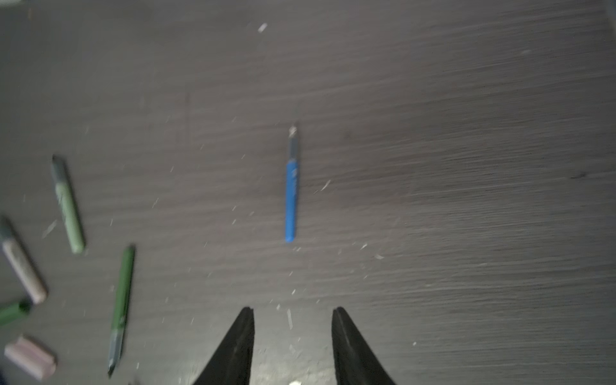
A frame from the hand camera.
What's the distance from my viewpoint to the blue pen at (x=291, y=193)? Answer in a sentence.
Relative to the camera, the blue pen at (x=291, y=193) sits at a depth of 23.9 centimetres.
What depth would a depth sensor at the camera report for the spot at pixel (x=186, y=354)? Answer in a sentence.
The distance from the camera to the spot at pixel (x=186, y=354) is 23.0 centimetres.
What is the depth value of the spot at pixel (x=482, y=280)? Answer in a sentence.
Seen from the camera, the spot at pixel (x=482, y=280) lies at a depth of 21.2 centimetres.
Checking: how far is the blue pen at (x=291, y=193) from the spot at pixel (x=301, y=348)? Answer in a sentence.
The 3D distance between the blue pen at (x=291, y=193) and the spot at pixel (x=301, y=348) comes to 14.9 centimetres.
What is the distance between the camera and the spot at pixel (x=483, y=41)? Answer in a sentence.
Along the camera's viewing axis, the spot at pixel (x=483, y=41) is 25.2 centimetres out.
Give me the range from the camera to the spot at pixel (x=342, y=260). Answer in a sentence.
The spot at pixel (x=342, y=260) sits 22.8 centimetres from the camera.
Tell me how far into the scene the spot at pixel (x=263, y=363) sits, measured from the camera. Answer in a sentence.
From the viewpoint of this photo, the spot at pixel (x=263, y=363) is 22.0 centimetres away.
